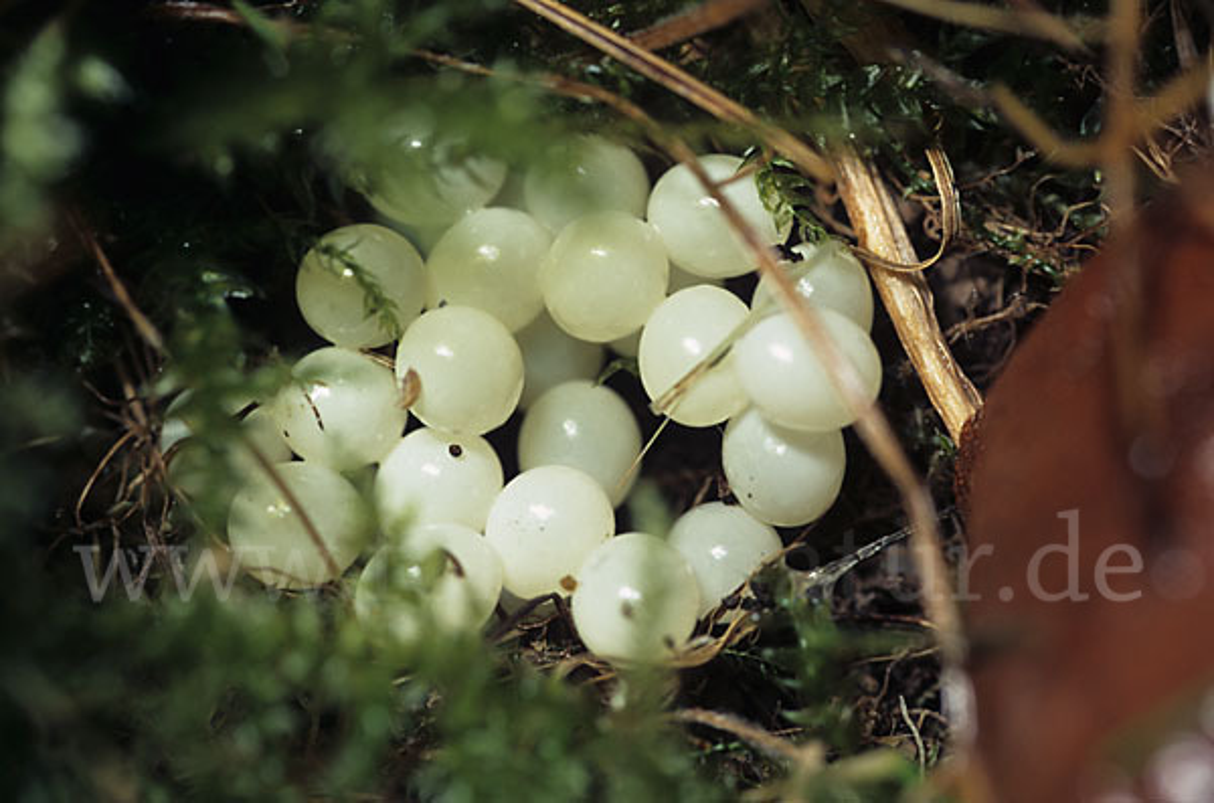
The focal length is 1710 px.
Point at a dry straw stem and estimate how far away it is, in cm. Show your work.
Pixel: (905, 290)
Endpoints: (844, 150), (960, 437)
Size in the image = sqrt((960 - 844)**2 + (437 - 150)**2) = 310 px
Real size ~ 1.1 cm
Distance = focal length * real size / size in the image = 1710 * 1.1 / 310 = 6.1 cm
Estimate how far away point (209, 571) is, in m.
0.056
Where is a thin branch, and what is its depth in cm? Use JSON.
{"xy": [753, 735], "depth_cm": 5.3}
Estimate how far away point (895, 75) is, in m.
0.060
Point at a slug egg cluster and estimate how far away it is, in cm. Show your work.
Pixel: (545, 365)
Endpoints: (181, 486), (866, 310)
Size in the image = sqrt((866 - 181)**2 + (486 - 310)**2) = 707 px
Real size ~ 2.4 cm
Distance = focal length * real size / size in the image = 1710 * 2.4 / 707 = 5.8 cm
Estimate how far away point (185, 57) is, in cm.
5.6
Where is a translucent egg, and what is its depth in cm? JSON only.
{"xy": [802, 371], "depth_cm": 5.4}
